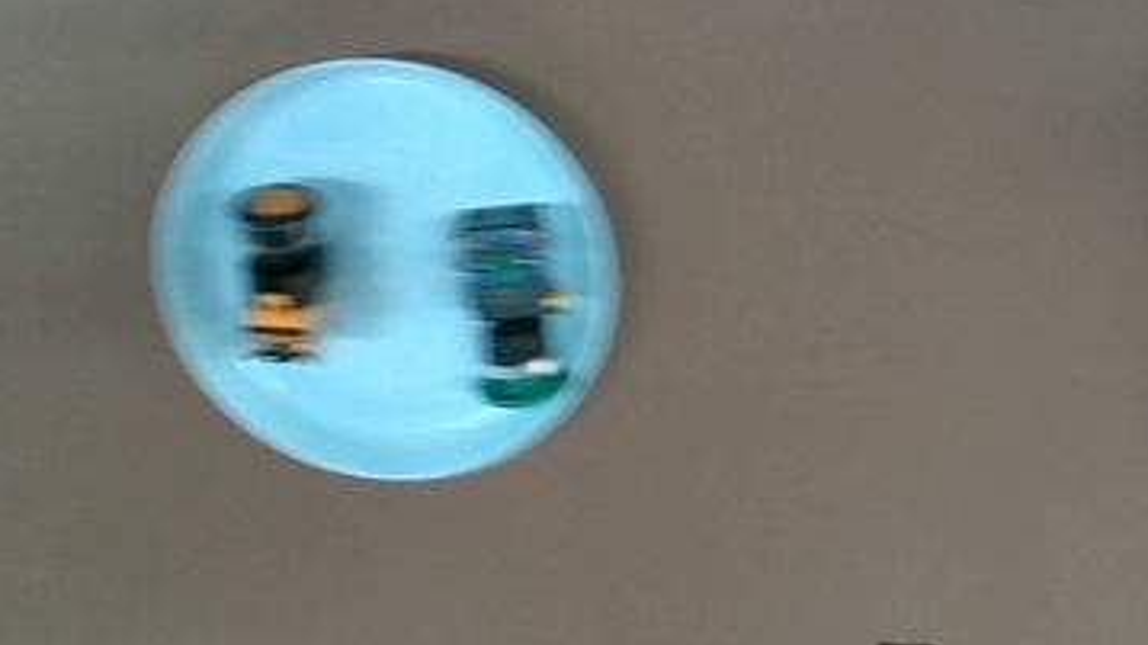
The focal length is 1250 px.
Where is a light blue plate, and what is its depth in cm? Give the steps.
Position in the image: (402, 142)
Edges: (152, 269), (617, 269)
Span in the image = 617 - 152 = 465 px
True span: about 19.2 cm
Distance = focal length * true span / span in the image = 1250 * 19.2 / 465 = 51.6 cm
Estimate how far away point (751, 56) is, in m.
0.49
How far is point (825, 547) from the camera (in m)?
0.55
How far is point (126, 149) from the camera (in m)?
0.52
